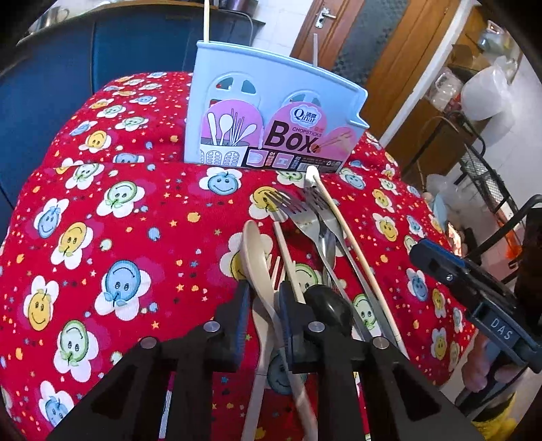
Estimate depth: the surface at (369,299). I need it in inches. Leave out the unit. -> 5.7
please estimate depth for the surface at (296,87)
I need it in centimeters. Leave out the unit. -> 13.7
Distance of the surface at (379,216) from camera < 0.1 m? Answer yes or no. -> No
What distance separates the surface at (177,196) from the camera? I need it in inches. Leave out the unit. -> 5.9
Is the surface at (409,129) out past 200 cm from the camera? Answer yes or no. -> No
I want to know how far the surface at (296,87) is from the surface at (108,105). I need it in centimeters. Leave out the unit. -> 26.7
